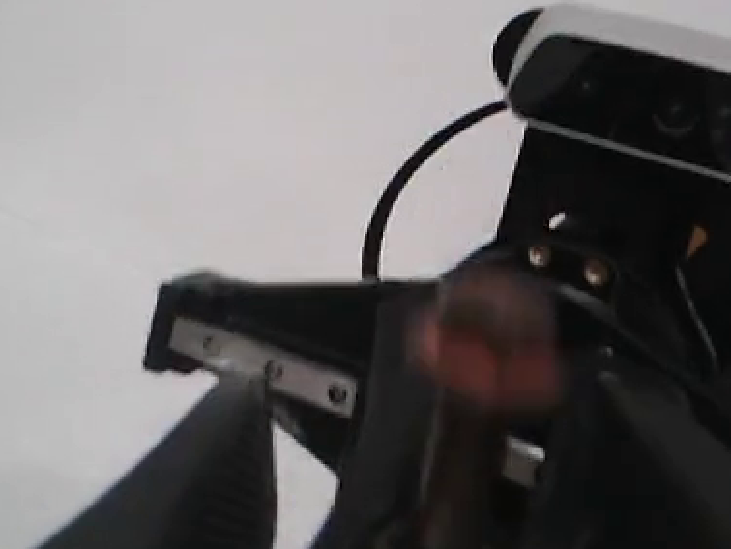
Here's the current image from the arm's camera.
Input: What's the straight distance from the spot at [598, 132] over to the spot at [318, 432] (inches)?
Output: 3.3 in
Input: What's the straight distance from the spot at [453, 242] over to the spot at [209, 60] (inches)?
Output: 8.7 in
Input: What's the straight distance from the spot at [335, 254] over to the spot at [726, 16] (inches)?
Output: 13.0 in
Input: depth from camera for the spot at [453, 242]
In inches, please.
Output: 28.2 in
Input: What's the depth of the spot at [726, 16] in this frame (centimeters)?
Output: 59.8 cm
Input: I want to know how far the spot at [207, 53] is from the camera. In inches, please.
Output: 26.5 in
